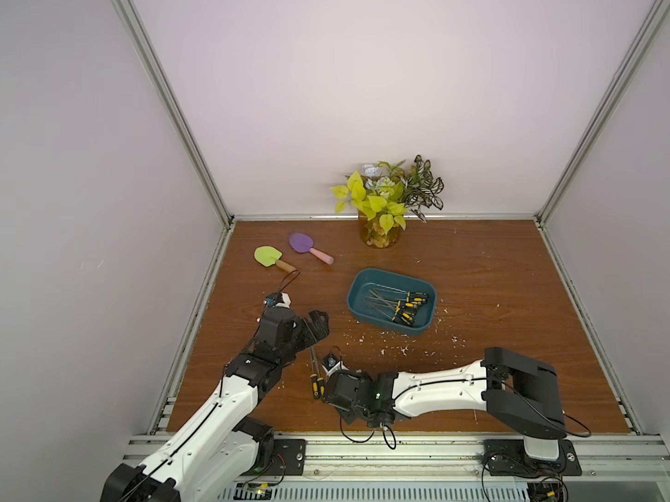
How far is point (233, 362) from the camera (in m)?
0.621
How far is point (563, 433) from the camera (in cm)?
44.8
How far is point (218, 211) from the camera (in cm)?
121.1
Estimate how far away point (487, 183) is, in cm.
114.9
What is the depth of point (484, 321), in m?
0.974
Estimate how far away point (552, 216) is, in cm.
123.2
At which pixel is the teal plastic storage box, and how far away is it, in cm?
(392, 301), 99.5 cm
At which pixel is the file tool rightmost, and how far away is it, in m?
(409, 293), 1.009 m
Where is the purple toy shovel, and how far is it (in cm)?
(304, 244), 116.8 cm
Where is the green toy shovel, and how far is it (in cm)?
(269, 257), 112.6 cm
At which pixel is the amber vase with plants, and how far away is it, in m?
(385, 193), 1.038 m
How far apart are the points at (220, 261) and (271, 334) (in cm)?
62.1
